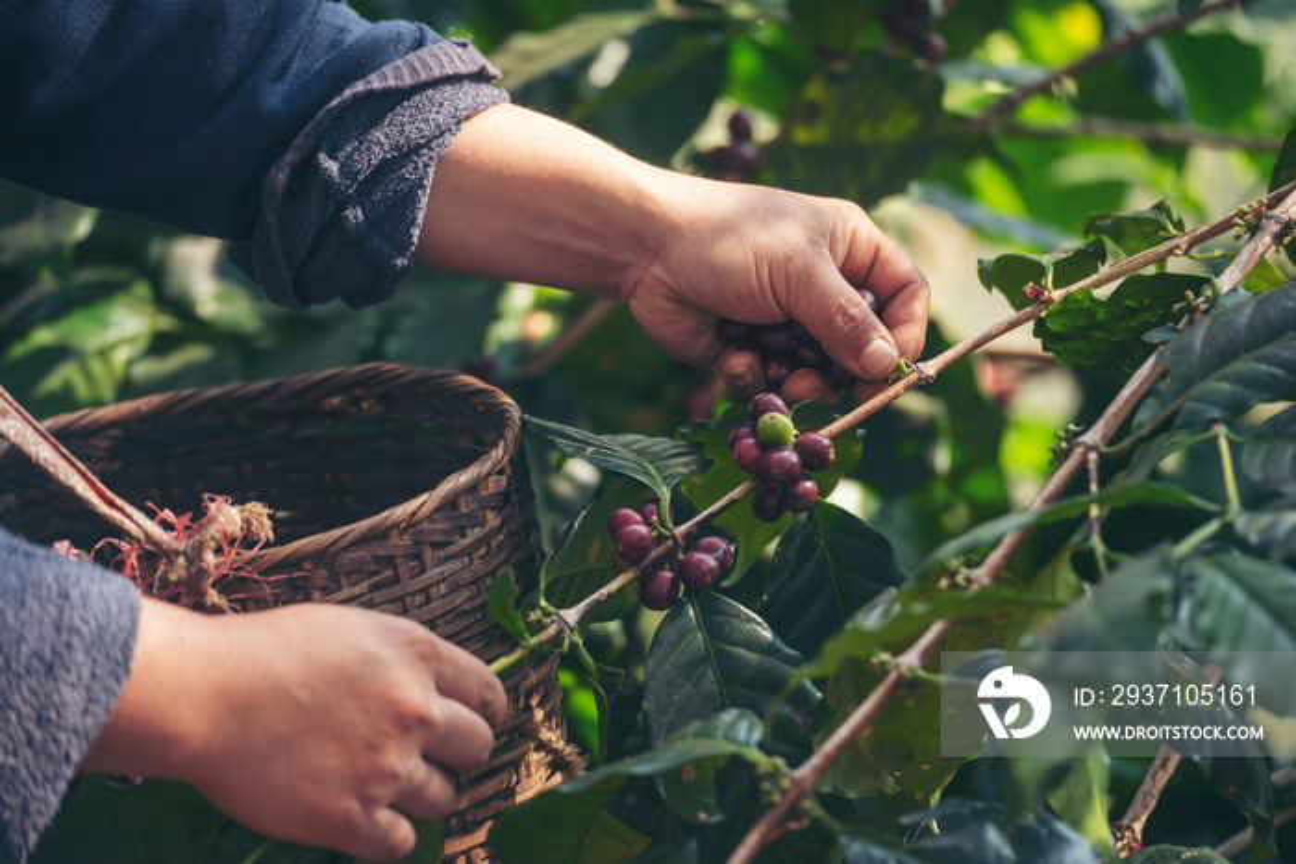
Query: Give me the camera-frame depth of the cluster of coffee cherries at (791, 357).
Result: 0.778m from the camera.
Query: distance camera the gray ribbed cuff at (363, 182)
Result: About 0.752m from the camera.
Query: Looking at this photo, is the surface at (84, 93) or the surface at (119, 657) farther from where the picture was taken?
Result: The surface at (84, 93), I'd say.
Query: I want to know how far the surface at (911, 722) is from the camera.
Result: The camera is 0.624m from the surface at (911, 722).
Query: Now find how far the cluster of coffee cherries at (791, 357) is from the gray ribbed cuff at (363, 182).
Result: I get 0.216m.
